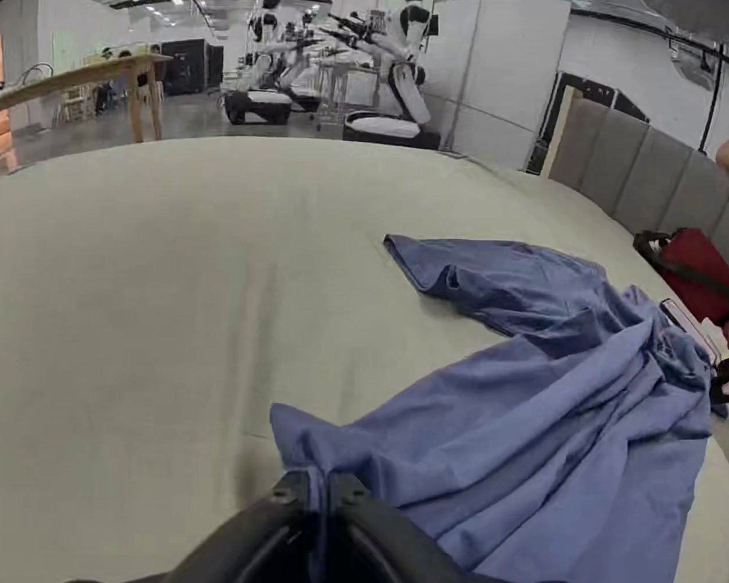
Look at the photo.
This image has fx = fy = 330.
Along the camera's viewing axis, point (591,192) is 90.6 cm out.
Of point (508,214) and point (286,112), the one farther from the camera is point (286,112).
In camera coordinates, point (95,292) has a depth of 22.1 cm.
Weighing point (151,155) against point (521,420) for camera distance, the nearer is point (521,420).
